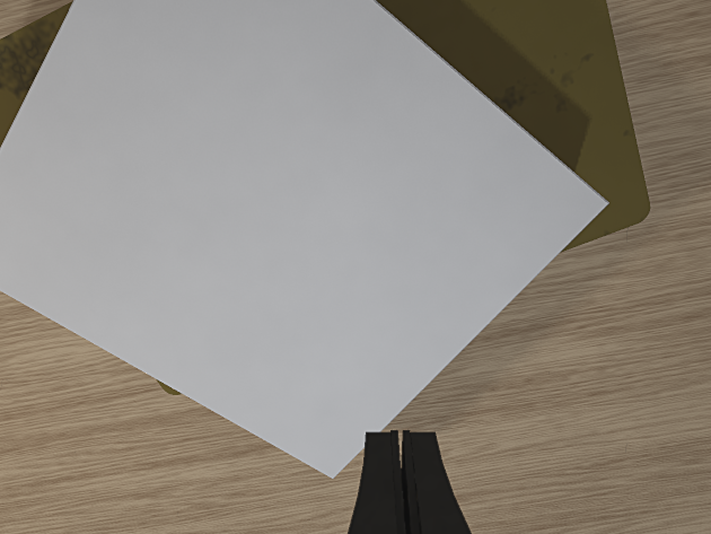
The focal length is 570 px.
<question>What's the distance from my viewpoint to the box at <266, 201>? Give it in centimeters. Just the number.</question>
<answer>28.9</answer>
<question>Range to the spot at <42, 244>? Give it in centimeters. Just the number.</question>
<answer>29.8</answer>
<question>Which is farther out, the spot at <239, 247> or the spot at <581, 357>?</question>
<answer>spot at <581, 357></answer>
